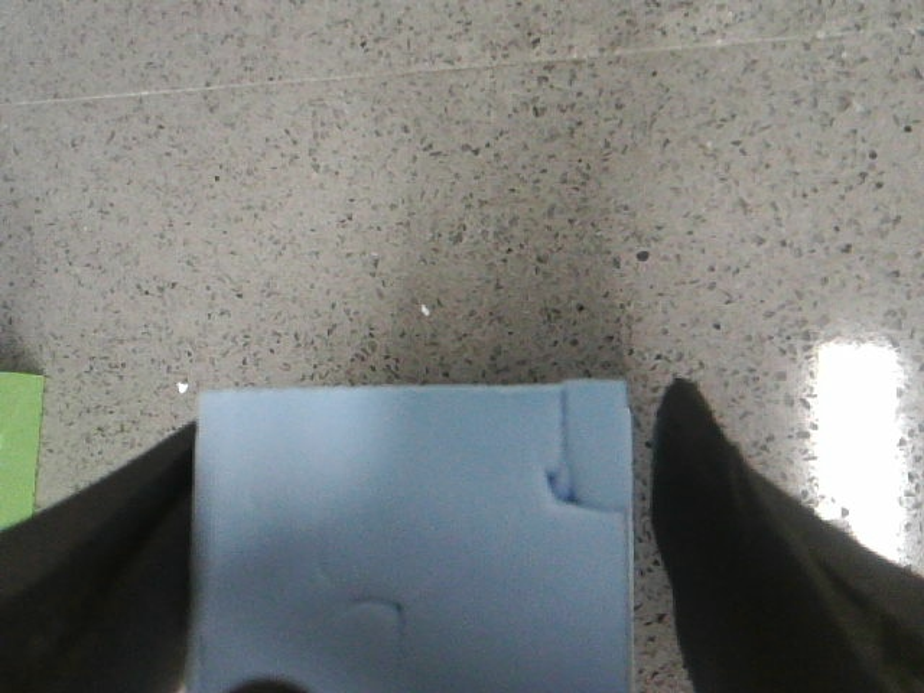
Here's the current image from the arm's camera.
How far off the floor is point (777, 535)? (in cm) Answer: 11.6
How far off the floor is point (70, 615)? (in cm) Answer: 14.8
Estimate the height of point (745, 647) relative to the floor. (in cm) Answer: 10.9
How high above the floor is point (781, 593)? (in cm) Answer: 11.7
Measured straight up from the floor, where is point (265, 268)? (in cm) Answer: 0.0
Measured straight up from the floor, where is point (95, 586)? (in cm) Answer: 14.4
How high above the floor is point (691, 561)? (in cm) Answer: 9.7
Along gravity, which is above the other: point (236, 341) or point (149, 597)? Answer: point (149, 597)
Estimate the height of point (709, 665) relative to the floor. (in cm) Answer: 9.9
